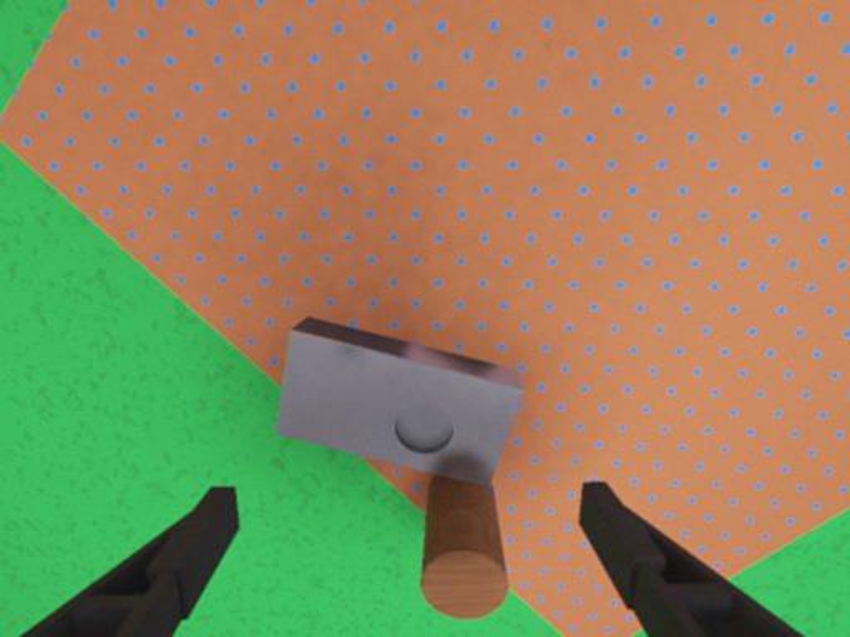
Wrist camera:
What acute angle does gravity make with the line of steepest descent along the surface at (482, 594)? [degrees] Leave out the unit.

90

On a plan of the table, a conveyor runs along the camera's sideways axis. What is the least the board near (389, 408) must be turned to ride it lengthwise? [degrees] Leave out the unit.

14

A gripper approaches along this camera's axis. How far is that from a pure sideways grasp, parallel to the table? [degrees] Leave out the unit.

74

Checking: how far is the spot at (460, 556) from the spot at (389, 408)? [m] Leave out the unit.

0.06

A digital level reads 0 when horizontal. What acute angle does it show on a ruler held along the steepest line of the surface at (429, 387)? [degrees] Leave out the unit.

0

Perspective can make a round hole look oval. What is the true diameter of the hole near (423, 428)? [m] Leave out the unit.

0.02

